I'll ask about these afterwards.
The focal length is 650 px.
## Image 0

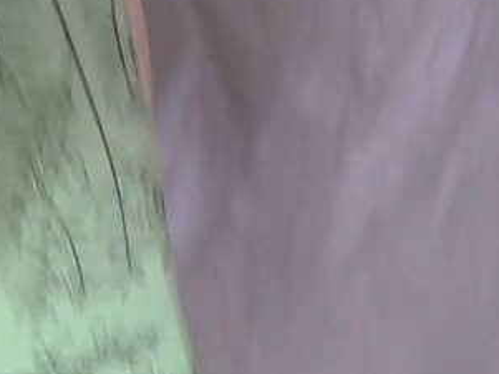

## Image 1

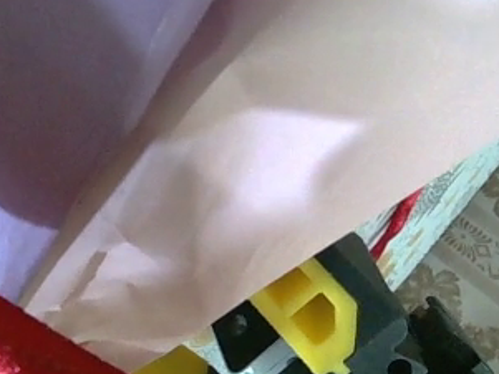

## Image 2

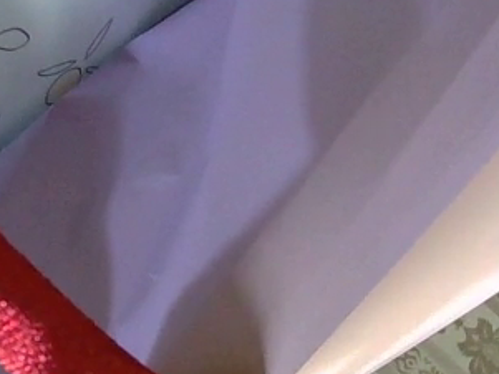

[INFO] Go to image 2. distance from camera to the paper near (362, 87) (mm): 102
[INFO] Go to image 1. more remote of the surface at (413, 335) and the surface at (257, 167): surface at (413, 335)
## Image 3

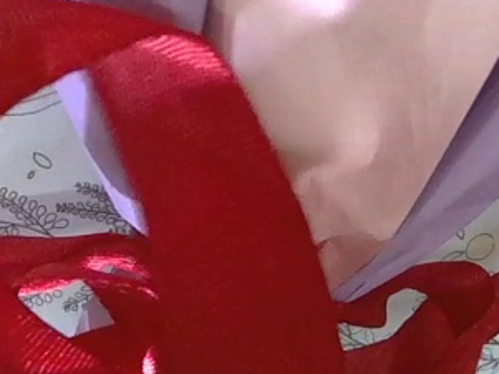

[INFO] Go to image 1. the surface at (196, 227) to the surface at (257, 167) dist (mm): 13
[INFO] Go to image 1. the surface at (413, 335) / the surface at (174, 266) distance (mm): 102
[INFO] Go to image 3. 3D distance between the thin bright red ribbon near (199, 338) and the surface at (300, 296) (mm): 12
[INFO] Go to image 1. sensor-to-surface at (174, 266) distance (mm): 97
